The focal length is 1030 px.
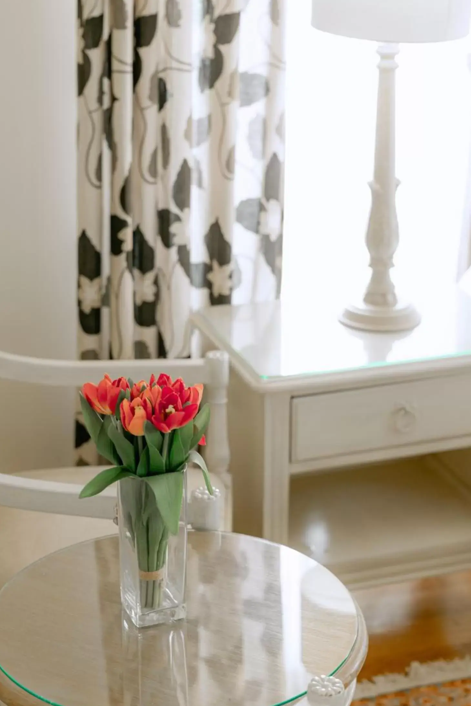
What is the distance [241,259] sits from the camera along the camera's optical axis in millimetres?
2435

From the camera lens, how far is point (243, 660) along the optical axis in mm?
1318

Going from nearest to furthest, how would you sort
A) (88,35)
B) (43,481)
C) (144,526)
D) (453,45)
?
(144,526) → (43,481) → (88,35) → (453,45)

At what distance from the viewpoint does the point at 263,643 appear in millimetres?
1351

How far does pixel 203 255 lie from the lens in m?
2.42

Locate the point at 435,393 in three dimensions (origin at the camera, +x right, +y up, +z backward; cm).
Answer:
(39, -8, -203)

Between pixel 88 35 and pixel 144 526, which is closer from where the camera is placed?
pixel 144 526

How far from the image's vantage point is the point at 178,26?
2.17 meters

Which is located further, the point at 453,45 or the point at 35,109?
the point at 453,45

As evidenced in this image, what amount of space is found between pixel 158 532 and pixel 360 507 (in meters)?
0.99

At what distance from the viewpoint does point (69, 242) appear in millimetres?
2412

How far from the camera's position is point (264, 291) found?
8.04 ft

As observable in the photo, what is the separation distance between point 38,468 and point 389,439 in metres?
0.96

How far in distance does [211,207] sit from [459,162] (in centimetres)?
88

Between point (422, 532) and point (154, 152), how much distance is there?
989 millimetres

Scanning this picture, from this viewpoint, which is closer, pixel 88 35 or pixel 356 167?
pixel 88 35

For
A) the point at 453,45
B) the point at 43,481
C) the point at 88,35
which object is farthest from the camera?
the point at 453,45

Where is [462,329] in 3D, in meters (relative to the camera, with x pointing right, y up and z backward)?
(0.47, 0.05, -2.16)

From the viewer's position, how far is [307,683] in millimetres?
1257

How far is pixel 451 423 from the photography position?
2060 mm

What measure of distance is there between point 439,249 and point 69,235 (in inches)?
43.0

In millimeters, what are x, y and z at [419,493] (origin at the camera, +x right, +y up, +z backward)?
(406, -309, -2290)

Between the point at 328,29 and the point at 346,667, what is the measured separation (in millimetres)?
1205
